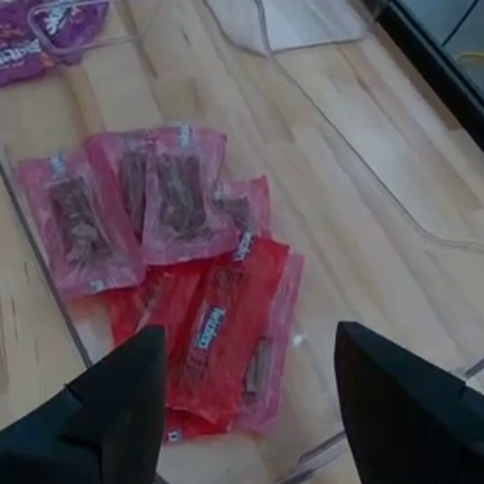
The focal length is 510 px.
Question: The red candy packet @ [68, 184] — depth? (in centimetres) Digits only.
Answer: 31.6

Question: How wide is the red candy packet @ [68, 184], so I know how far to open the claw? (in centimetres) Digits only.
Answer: 4.9

